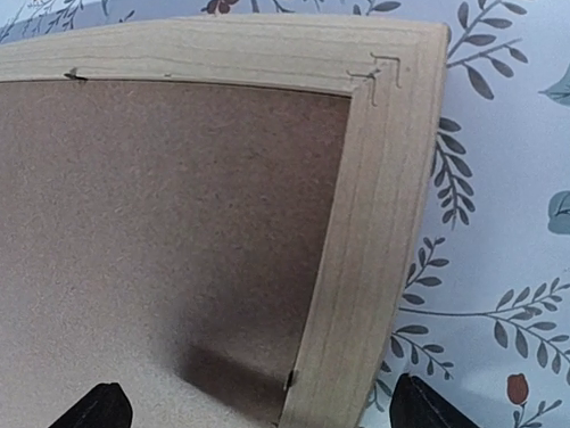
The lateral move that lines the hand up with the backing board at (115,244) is 47 mm left.
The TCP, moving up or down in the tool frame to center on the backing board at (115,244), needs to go 23 mm up.
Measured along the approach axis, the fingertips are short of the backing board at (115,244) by 44 mm.
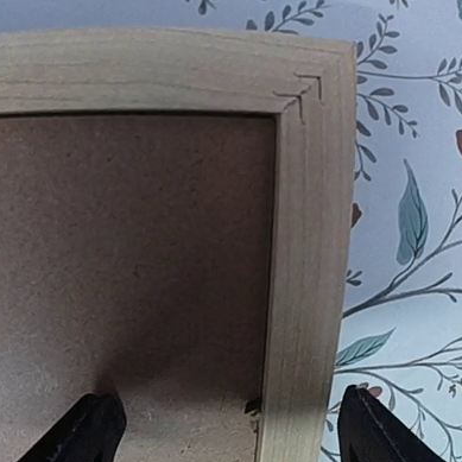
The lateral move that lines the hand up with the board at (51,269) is 41 mm left.
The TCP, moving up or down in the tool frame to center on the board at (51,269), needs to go 36 mm up.
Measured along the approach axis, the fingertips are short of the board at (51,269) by 12 mm.
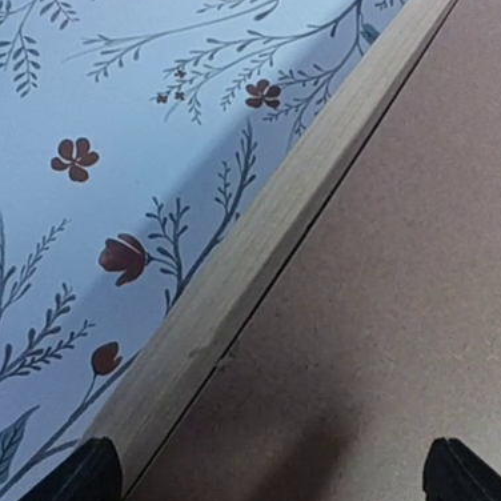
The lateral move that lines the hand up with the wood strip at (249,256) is 7 mm left.
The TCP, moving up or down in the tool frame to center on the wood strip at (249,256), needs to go 27 mm up.
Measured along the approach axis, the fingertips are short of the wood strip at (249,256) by 51 mm.
